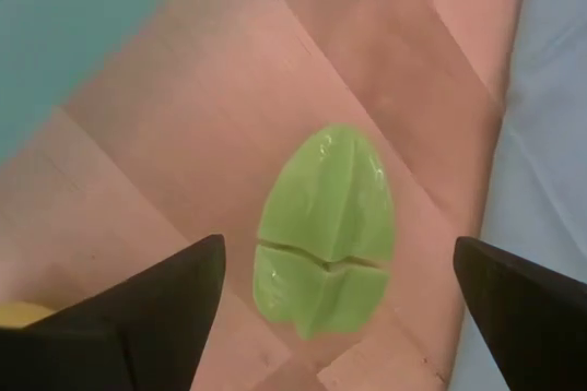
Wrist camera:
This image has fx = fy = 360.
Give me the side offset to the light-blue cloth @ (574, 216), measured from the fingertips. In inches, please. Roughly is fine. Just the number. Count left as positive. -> -4
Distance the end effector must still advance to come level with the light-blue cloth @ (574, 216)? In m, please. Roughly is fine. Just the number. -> 0.05
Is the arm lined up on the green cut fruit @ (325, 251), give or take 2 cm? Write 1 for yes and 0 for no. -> 1
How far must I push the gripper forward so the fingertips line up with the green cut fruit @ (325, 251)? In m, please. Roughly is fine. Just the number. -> 0.01
